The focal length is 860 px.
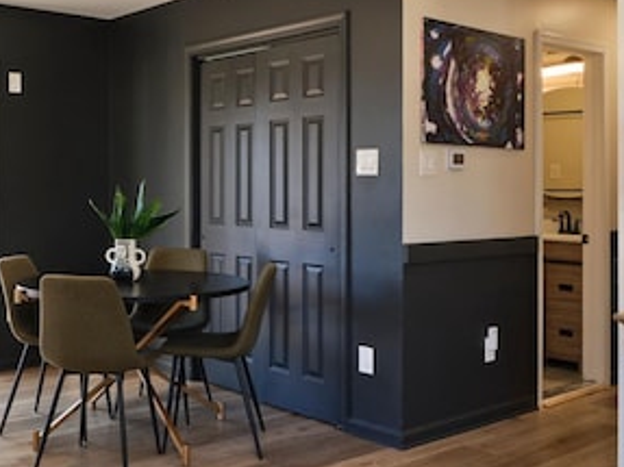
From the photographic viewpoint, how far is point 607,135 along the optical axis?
541 centimetres

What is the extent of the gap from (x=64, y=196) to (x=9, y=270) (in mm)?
1683

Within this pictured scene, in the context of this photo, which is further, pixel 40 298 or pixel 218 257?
pixel 218 257

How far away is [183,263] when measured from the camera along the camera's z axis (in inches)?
179

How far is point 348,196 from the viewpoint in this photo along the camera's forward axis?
4.25 metres

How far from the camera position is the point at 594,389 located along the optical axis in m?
5.32

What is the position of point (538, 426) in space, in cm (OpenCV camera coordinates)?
(113, 98, 445)

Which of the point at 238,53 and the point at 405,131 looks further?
the point at 238,53

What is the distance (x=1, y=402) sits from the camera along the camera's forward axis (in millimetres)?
4515

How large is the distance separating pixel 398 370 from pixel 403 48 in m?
1.46

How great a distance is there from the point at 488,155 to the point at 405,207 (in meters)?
0.69

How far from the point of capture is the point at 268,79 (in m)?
4.74

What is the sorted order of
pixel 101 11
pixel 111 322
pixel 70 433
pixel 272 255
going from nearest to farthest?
1. pixel 111 322
2. pixel 70 433
3. pixel 272 255
4. pixel 101 11

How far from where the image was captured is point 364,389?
4.20 meters

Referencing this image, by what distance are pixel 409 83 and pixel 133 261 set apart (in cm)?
152

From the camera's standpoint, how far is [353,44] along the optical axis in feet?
14.0

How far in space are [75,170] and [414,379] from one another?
2.87 meters

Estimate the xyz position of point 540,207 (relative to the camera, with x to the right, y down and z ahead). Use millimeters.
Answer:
(1210, -129, 4863)

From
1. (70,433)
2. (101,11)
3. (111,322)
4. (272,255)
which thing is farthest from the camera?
(101,11)

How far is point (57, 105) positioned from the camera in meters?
5.64

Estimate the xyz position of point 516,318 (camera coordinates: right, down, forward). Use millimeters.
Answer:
(1069, 458, 4715)

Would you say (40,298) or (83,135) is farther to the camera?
(83,135)

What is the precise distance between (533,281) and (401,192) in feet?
3.94
